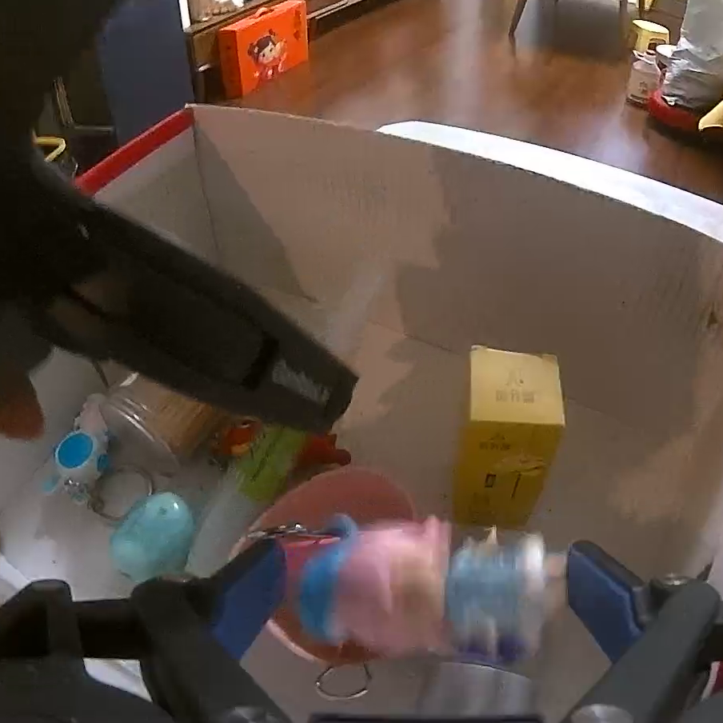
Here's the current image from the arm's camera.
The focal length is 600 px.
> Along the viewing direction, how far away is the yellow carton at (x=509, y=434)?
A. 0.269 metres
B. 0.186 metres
B
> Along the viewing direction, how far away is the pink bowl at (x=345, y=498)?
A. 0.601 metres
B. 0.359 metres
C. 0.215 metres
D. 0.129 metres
C
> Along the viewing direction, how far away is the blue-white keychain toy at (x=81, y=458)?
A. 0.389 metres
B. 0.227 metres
B
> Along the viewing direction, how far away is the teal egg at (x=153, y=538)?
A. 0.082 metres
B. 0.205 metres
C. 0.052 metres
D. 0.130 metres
B
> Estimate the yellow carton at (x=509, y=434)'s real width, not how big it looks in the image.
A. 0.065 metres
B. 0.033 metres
B
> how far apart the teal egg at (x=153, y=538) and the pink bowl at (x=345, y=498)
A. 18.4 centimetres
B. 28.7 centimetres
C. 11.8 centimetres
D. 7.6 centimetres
D
